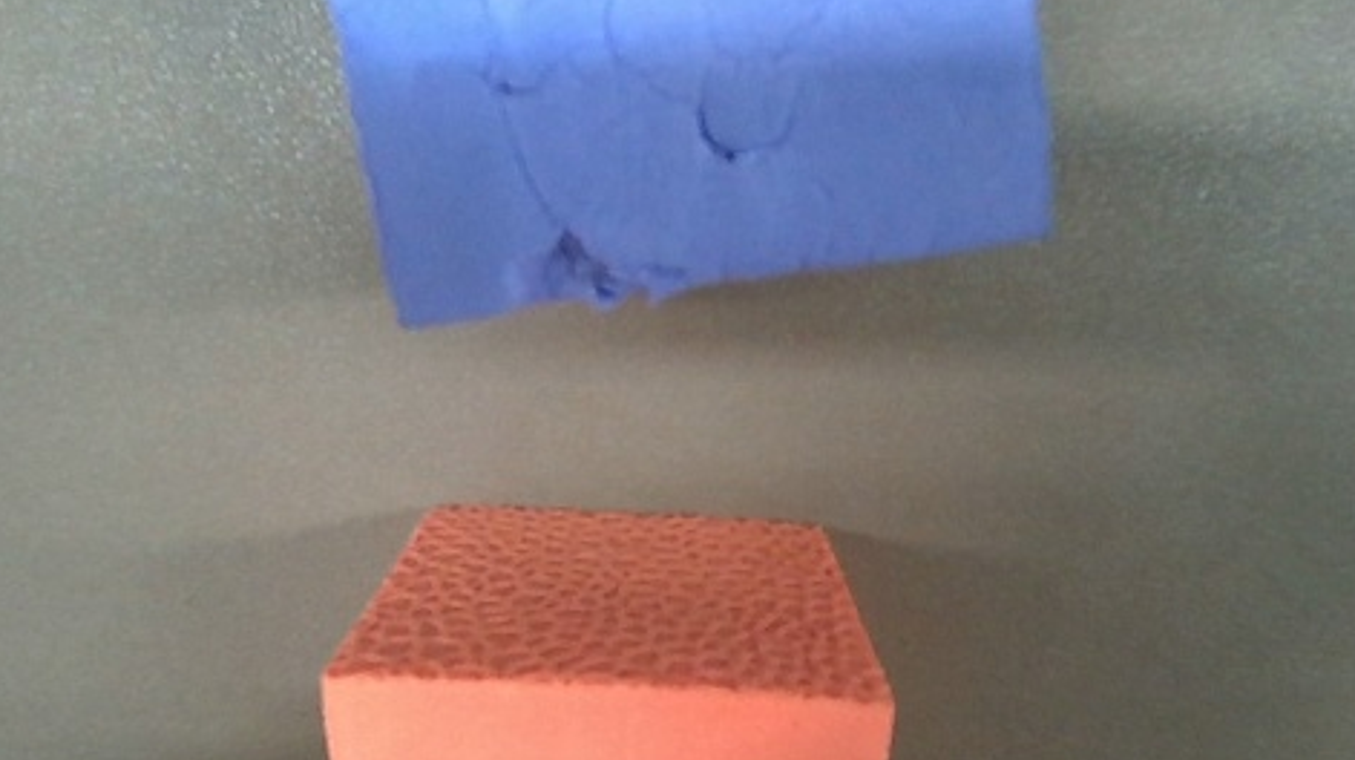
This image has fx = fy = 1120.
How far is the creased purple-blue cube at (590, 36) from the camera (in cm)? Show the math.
Real size ≈ 6.0 cm
Edges: (344, 55), (1038, 3)
Apparent size = √((1038 − 344)² + (55 − 3)²) = 696 px
Depth = focal length × real size ÷ apparent size = 1120 × 6.0 ÷ 696 = 9.7 cm
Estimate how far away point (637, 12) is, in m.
0.095
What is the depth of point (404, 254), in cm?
9.9
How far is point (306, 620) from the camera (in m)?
0.175
